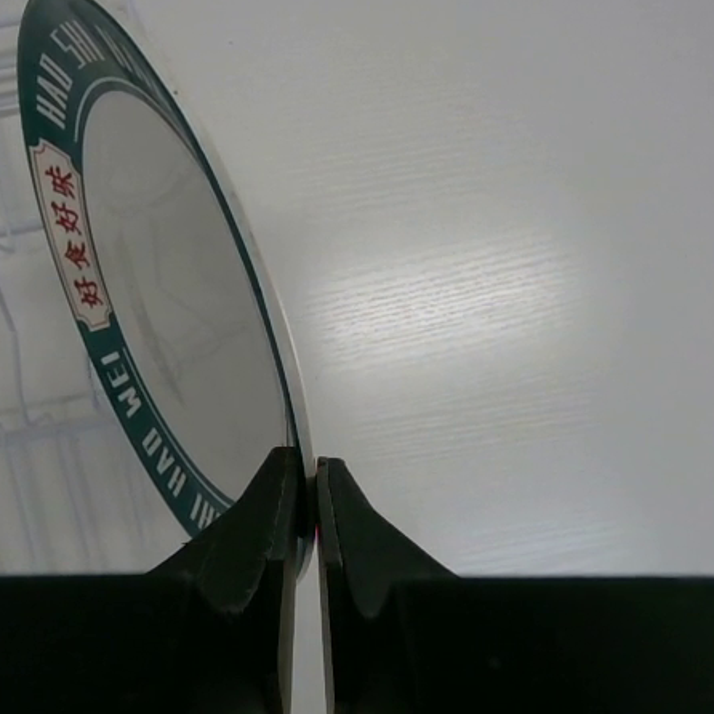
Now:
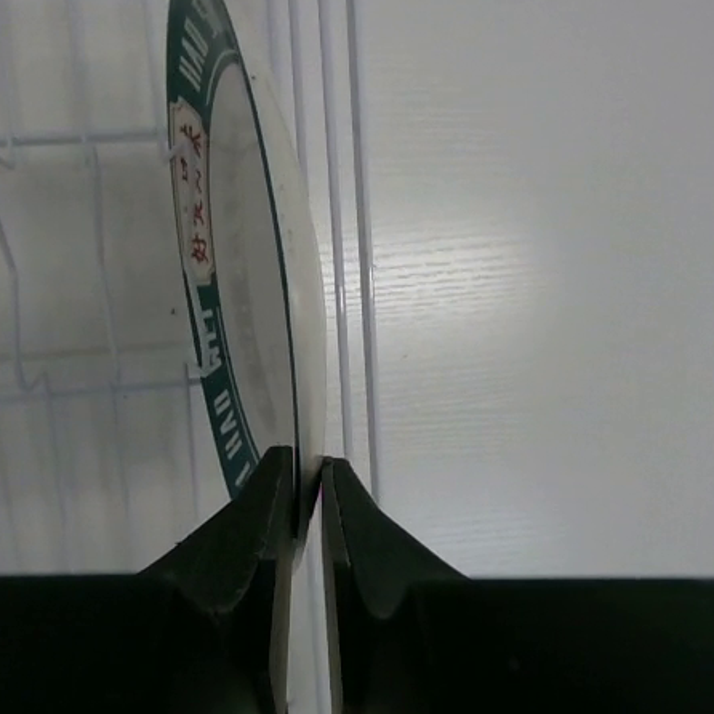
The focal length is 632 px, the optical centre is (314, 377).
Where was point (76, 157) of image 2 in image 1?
[8, 247]
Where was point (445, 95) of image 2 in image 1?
[311, 151]
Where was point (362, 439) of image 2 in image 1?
hidden
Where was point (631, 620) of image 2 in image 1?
on the gripper
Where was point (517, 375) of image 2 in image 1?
[416, 386]
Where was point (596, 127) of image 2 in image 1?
[454, 157]
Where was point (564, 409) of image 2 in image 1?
[466, 412]
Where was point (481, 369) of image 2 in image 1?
[380, 384]
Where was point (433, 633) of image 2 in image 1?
on the gripper
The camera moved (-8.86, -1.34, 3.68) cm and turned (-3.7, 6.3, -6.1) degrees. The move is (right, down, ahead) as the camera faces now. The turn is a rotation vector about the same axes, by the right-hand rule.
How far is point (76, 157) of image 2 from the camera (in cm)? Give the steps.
Match in image 1: (8, 247)
Lens distortion: small
With the camera's turn undone = (8, 247) rotated by (3.7, -6.3, 6.1) degrees = (-70, 156)
Parallax in x = -70 - 76 = -146 px
Pixels from centre = -70 - 314 = -384 px
Depth = (focal length * move right - pixels from centre * move ahead) / parallax = (632 * (-8.86) - (-384) * 3.68) / (-146) = (-5599.52 - (-1413.12)) / (-146) = -4186.4 / (-146) = 28.7 cm
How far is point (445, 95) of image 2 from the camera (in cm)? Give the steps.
Match in image 1: (311, 151)
Lens distortion: small
With the camera's turn undone = (311, 151) rotated by (3.7, -6.3, 6.1) degrees = (267, 100)
Parallax in x = 267 - 445 = -178 px
Pixels from centre = 267 - 314 = -47 px
Depth = (focal length * move right - pixels from centre * move ahead) / parallax = (632 * (-8.86) - (-47) * 3.68) / (-178) = (-5599.52 - (-172.96)) / (-178) = -5426.56 / (-178) = 30.5 cm
